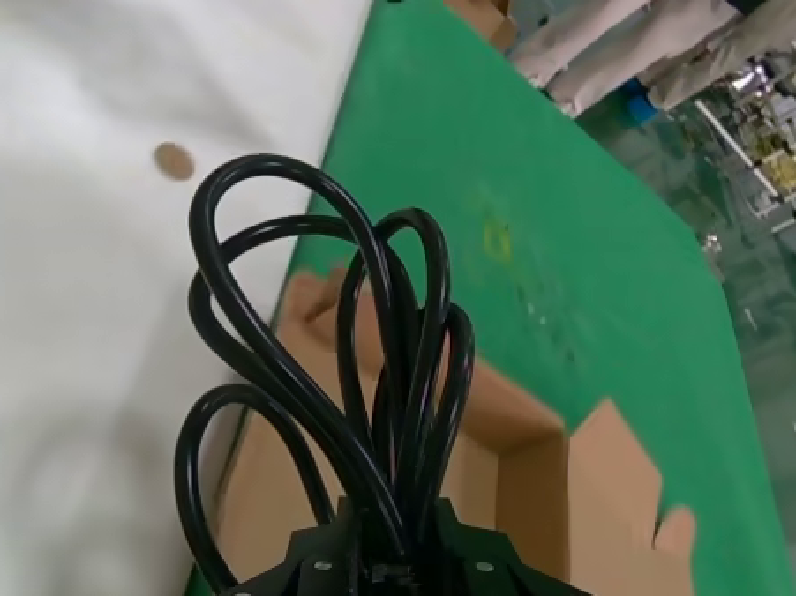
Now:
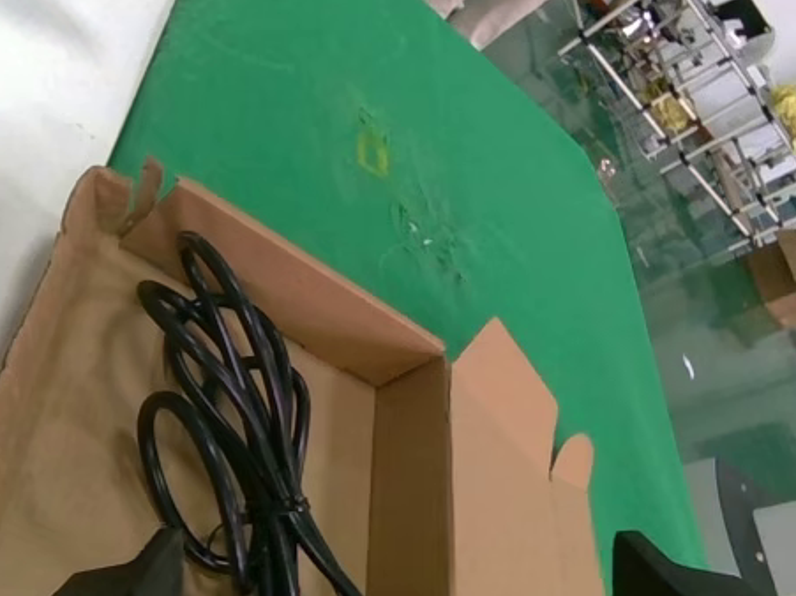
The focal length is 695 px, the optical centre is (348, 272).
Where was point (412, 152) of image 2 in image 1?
[530, 238]
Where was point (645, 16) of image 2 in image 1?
[757, 70]
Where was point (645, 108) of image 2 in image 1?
[755, 165]
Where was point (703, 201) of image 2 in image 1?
out of view
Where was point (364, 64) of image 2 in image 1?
[489, 158]
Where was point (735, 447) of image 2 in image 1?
out of view
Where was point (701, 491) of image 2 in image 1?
out of view
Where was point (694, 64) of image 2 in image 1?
out of view
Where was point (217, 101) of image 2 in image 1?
[371, 201]
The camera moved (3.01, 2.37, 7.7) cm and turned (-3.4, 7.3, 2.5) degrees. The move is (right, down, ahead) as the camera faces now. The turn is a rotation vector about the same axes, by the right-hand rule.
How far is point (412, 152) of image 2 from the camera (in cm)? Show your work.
Match in image 1: (530, 238)
Lens distortion: small
Corrected for the turn = (530, 238) rotated by (3.4, -7.3, -2.5) degrees = (436, 192)
Parallax in y = 192 − 152 = 40 px
Pixels from centre = 192 − 272 = -80 px
Depth = (focal length × move down − pixels from centre × move ahead) / parallax = (695 × 2.37 − (-80) × 7.7) / 40 = (1647.15 − (-616)) / 40 = 2263.15 / 40 = 56.6 cm
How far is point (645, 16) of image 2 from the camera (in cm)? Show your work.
Match in image 1: (757, 70)
Lens distortion: small
Corrected for the turn = (757, 70) rotated by (3.4, -7.3, -2.5) degrees = (643, 24)
Parallax in y = 24 − 16 = 8 px, too small to triangulate
Depth ≈ 431.0 cm
